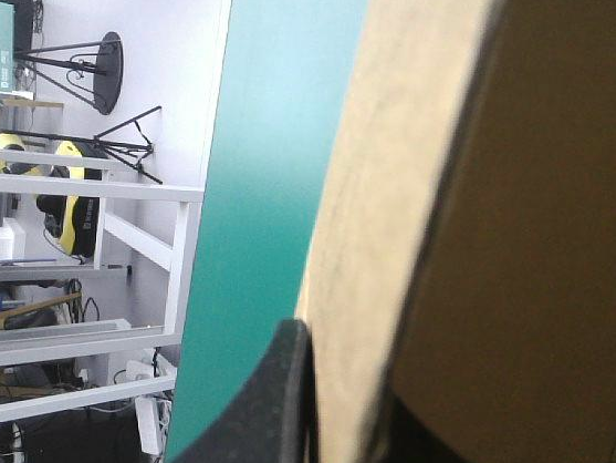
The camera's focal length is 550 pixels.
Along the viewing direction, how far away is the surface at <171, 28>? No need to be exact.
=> 252 centimetres
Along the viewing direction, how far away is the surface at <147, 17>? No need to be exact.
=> 274 centimetres
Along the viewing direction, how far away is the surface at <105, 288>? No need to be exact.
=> 309 centimetres
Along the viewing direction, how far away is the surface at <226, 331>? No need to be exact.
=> 52 centimetres
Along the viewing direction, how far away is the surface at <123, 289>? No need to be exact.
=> 292 centimetres
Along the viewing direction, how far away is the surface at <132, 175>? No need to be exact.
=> 270 centimetres
